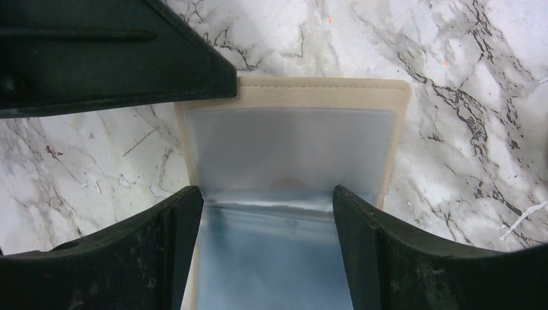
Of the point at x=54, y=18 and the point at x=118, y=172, the point at x=54, y=18 is higher.
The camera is sixteen centimetres above the table.
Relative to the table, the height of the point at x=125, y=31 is seven centimetres.
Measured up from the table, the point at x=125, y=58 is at seven centimetres.
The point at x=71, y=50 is eight centimetres above the table.
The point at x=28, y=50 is eight centimetres above the table.
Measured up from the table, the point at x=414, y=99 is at zero centimetres.
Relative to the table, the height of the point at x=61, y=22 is eight centimetres.
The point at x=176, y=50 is six centimetres above the table.
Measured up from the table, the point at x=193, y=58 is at six centimetres.
